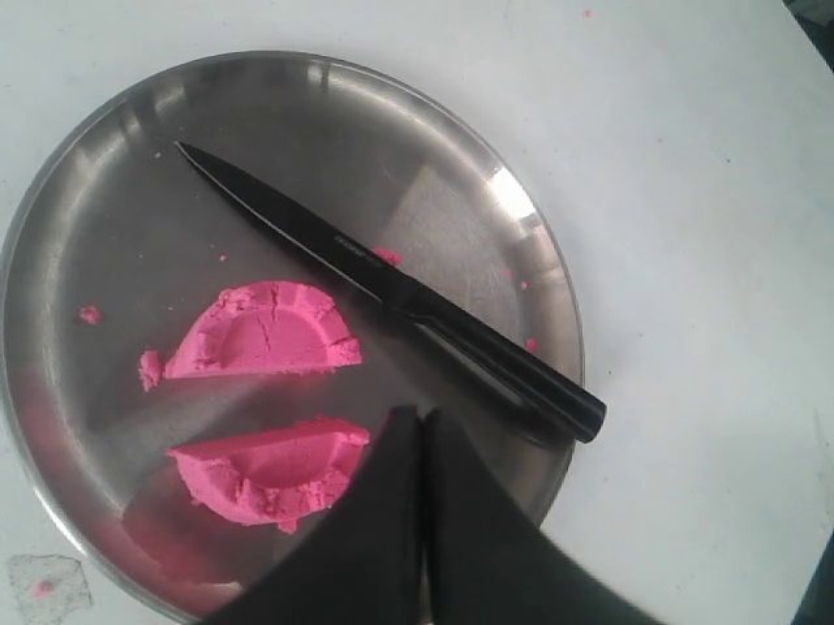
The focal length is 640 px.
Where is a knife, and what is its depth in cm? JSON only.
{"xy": [554, 397], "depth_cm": 30.3}
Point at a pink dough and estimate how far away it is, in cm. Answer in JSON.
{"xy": [279, 475], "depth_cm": 23.5}
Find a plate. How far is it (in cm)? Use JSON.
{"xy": [120, 233], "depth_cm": 26.3}
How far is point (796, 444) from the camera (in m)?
0.405
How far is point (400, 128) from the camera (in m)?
0.337
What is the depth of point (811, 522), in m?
0.390
